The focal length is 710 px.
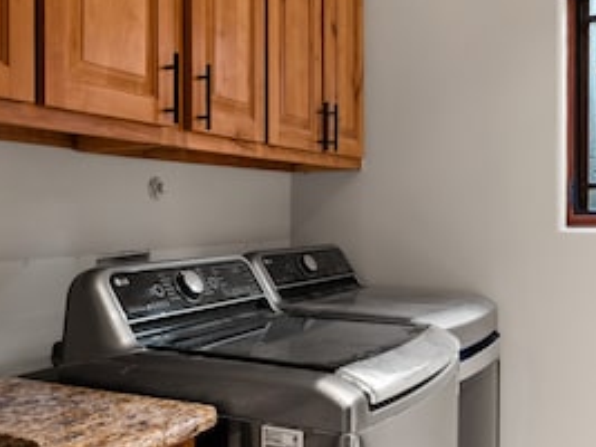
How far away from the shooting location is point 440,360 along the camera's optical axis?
1.59 m

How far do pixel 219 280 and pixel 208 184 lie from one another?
523mm

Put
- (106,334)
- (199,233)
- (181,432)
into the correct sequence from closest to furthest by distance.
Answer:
(181,432) < (106,334) < (199,233)

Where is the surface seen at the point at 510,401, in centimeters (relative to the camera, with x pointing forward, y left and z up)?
(237, -71, -59)

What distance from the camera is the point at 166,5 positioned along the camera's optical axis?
5.13 feet

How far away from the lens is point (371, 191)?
2596mm

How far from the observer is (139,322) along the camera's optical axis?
5.09ft

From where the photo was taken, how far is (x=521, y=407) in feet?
7.74

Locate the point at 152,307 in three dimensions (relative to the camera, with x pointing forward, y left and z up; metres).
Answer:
(1.61, 0.33, -0.19)

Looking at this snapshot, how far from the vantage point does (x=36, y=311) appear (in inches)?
67.1

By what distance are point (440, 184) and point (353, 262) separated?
0.44 metres

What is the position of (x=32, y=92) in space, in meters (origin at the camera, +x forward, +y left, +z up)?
(1.25, 0.47, 0.23)

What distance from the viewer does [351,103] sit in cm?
248

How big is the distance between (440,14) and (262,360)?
1574 millimetres

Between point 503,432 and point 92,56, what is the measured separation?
70.9 inches

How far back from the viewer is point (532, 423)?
234 cm

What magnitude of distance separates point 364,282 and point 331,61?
32.2 inches

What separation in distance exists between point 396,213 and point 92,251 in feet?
3.71

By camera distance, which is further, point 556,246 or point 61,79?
point 556,246

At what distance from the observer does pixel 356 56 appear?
8.25 ft

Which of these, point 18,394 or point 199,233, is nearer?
point 18,394

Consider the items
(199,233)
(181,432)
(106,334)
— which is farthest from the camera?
(199,233)

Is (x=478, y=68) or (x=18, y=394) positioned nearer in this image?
(x=18, y=394)
